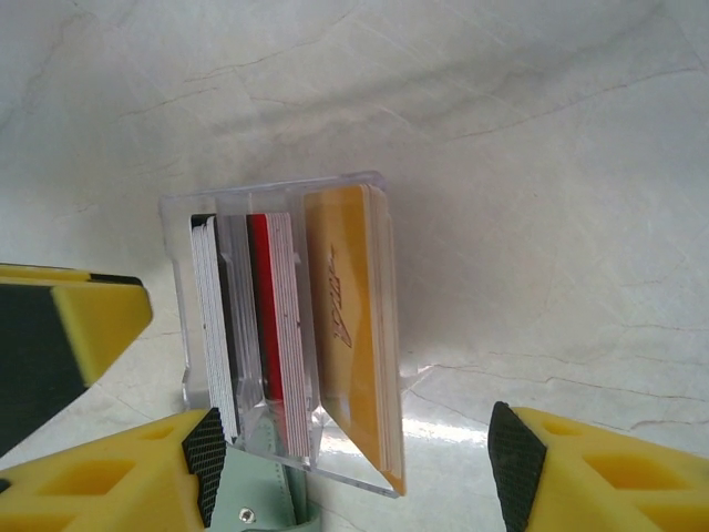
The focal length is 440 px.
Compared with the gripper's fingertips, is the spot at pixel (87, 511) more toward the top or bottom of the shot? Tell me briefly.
The spot at pixel (87, 511) is closer to the bottom edge than the gripper's fingertips.
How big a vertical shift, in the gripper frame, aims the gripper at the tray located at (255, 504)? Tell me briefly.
About 13.8 cm down.
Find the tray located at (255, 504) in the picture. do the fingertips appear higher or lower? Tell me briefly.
The fingertips are higher in the picture.
